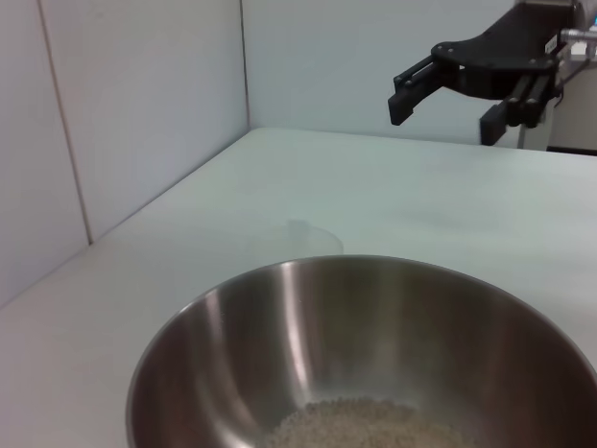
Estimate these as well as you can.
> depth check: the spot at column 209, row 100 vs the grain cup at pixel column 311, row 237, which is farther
the spot at column 209, row 100
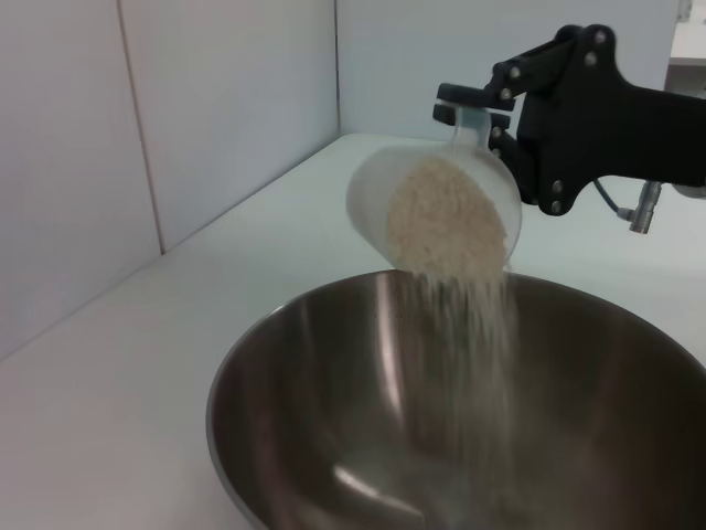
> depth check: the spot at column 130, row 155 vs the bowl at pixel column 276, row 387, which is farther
the spot at column 130, row 155
